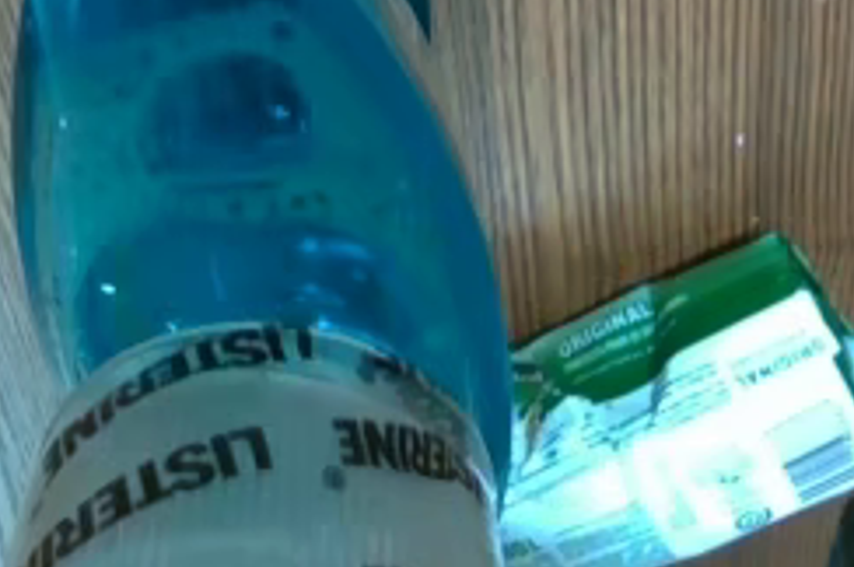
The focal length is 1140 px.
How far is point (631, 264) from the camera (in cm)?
23.9
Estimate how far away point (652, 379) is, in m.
0.219
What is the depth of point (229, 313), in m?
0.077
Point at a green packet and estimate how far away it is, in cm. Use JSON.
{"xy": [691, 393], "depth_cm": 21.5}
